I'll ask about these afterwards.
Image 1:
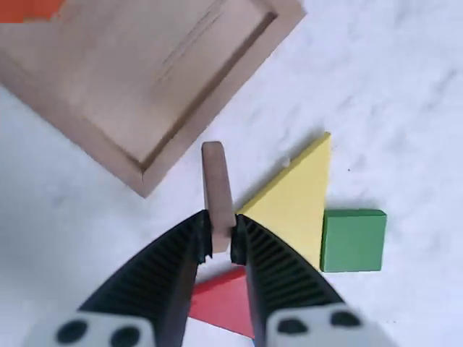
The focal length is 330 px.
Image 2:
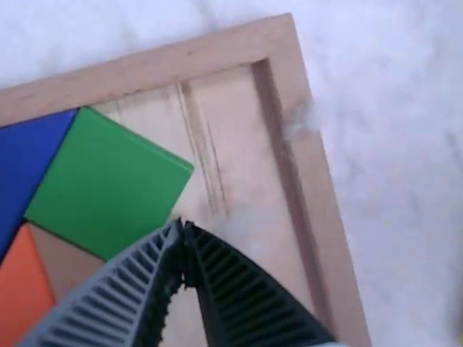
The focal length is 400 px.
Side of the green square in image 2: left.
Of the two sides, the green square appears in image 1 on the right.
